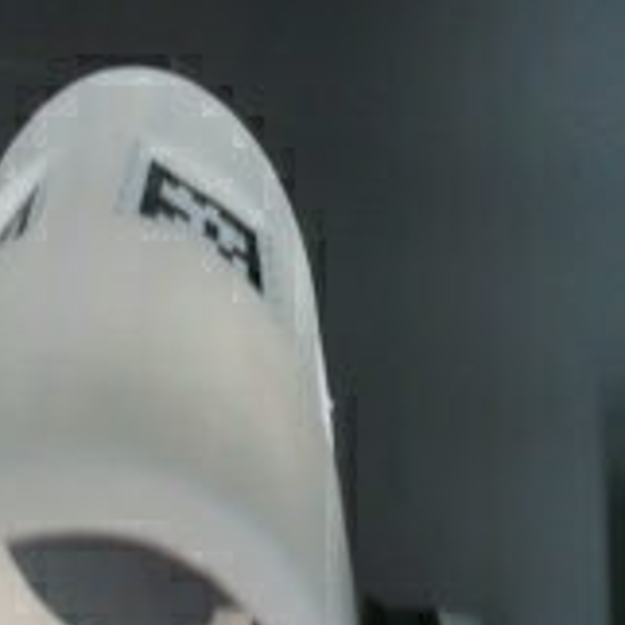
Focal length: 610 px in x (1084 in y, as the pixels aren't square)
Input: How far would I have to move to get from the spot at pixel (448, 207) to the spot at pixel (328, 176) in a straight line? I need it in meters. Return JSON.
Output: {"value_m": 0.048}
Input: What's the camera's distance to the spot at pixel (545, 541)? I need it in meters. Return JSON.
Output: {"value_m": 0.256}
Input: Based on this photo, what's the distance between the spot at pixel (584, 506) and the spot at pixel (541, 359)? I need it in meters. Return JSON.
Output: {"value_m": 0.040}
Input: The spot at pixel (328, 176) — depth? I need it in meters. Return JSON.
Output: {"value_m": 0.240}
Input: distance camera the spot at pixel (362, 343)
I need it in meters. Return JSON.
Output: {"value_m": 0.246}
